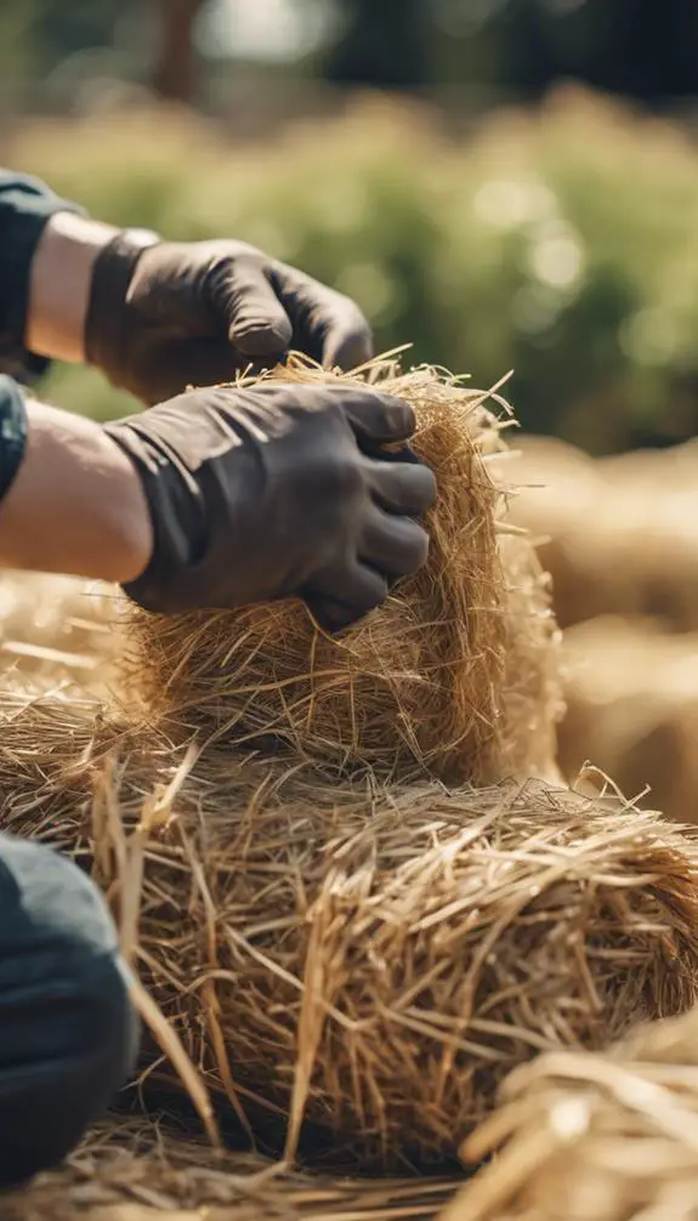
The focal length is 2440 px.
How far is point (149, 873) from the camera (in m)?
1.19
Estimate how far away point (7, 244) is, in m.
1.49
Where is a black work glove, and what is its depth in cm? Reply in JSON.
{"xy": [278, 498], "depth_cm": 118.6}
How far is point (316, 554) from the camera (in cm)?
120.6
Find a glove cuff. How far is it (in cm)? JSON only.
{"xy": [165, 515], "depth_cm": 116.3}
